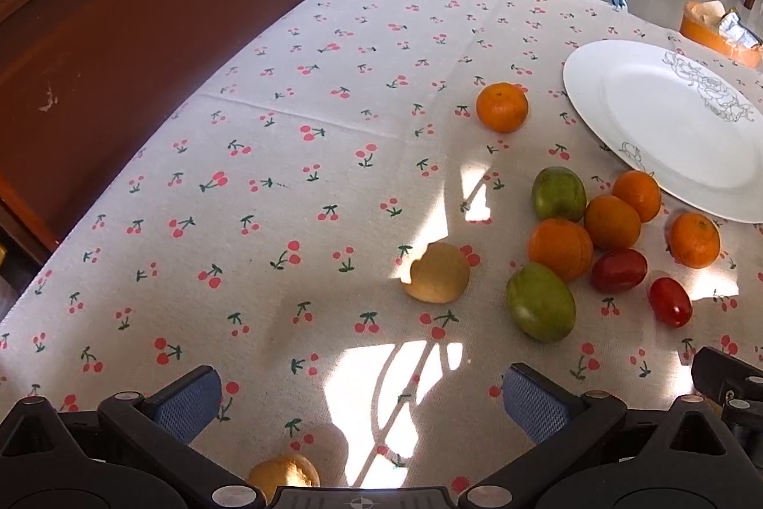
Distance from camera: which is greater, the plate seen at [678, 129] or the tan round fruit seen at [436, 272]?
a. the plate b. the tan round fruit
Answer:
a. the plate
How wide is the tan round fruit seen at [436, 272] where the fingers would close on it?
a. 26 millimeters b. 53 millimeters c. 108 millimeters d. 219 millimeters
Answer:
a. 26 millimeters
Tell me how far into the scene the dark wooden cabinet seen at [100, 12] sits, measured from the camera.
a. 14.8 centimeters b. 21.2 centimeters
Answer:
b. 21.2 centimeters
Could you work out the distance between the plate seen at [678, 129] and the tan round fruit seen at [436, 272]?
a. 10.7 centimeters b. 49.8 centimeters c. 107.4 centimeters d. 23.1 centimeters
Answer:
d. 23.1 centimeters
